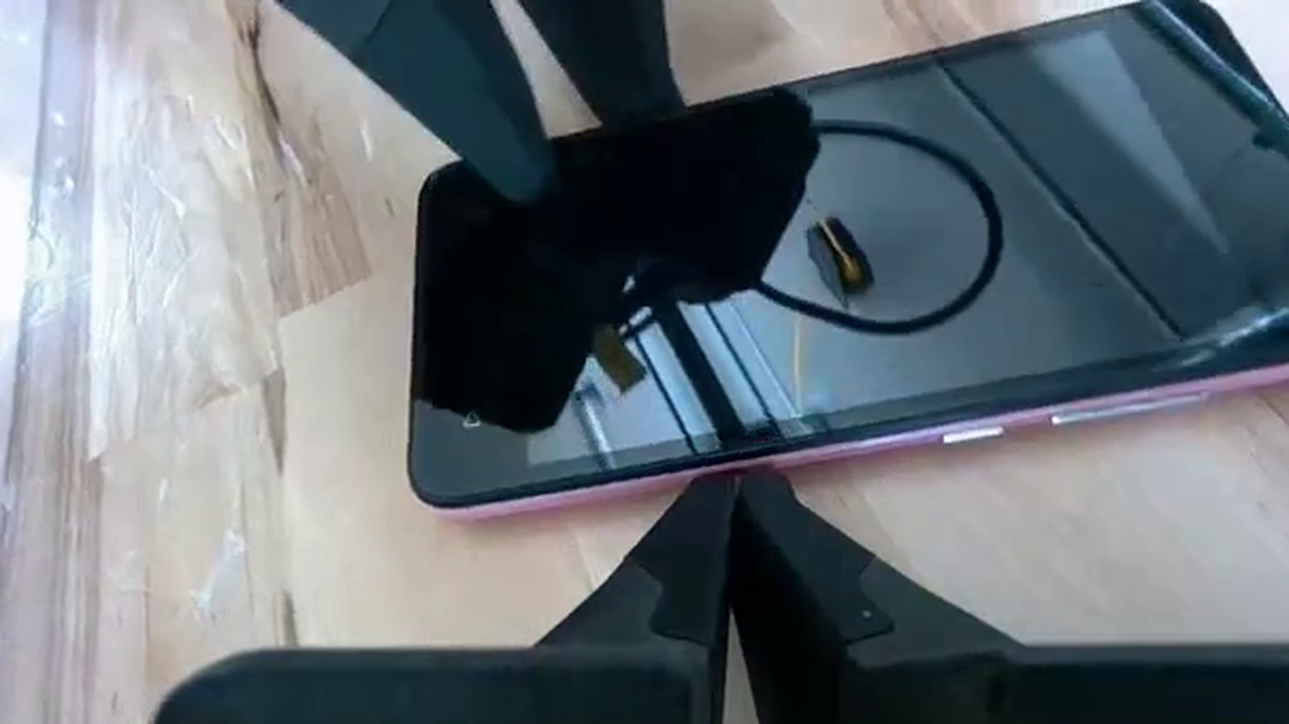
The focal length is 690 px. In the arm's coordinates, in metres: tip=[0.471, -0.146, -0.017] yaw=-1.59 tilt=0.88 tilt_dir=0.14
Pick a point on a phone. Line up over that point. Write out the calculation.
Phone: pixel (1166, 299)
Going straight down, the gripper lands at: (735, 504)
Error right in the picture ~ 0.061 m
Error up in the picture ~ 0.018 m
Picture right, in the arm's axes = (cos(yaw), sin(yaw)) = (cos(-1.59), sin(-1.59)) = (-0.019, -1.000)
Picture up, in the arm's axes = (-sin(yaw), cos(yaw)) = (1.000, -0.019)
Move = error right * picture right + error up * picture up = 0.061 * (-0.019, -1.000) + 0.018 * (1.000, -0.019) = (0.017, -0.061) m
Target = tip + move = (0.471, -0.146) + (0.017, -0.061) = (0.488, -0.207) m
Length of the move = sqrt(0.017**2 + (-0.061)**2) = 0.063 m
Lined up before the move (within 0.02 m)? 0.063 >= 0.02, so no
